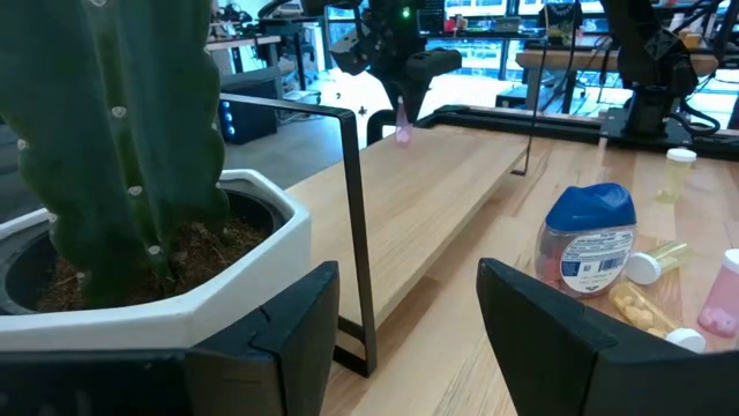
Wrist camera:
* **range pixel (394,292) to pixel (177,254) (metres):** 0.151
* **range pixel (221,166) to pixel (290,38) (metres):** 4.331
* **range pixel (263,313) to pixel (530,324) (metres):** 0.053
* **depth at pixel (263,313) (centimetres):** 7.1
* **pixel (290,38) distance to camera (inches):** 157.5
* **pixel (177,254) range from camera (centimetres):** 15.7
